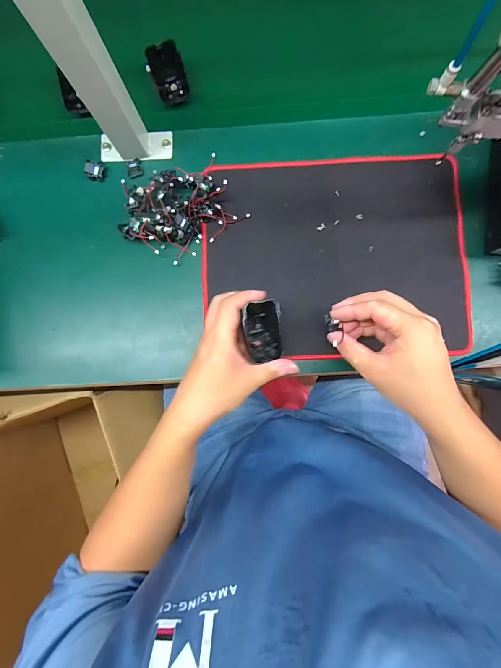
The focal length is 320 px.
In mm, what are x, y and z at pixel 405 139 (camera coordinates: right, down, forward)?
(213, -266, 441)

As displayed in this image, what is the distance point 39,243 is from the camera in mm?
438

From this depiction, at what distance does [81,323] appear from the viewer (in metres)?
0.438

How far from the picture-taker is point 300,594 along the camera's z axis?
217 mm

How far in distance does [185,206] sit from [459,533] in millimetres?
444

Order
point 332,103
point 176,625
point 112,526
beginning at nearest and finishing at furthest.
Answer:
point 176,625, point 112,526, point 332,103

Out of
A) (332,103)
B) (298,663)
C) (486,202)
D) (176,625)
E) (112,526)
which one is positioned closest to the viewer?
(298,663)

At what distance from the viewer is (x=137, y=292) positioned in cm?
43.9

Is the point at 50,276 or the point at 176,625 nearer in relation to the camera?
the point at 176,625

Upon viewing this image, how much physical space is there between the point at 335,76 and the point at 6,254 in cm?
53.9

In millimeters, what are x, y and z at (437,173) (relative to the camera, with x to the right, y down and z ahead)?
(245, -210, 421)

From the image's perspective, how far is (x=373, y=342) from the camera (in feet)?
1.219

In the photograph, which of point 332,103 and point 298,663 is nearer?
point 298,663

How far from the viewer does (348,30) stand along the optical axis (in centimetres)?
45.3

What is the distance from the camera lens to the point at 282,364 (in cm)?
36.0

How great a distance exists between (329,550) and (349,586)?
0.109 ft

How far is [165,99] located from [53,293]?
30.3 cm

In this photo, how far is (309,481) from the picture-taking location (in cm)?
35.8

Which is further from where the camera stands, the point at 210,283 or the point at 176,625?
the point at 210,283

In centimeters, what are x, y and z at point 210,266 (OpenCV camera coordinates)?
(-5.5, -9.1, 43.3)

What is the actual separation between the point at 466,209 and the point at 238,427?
1.537 ft

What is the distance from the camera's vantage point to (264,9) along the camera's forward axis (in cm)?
45.1

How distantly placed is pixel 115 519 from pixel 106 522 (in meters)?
0.016
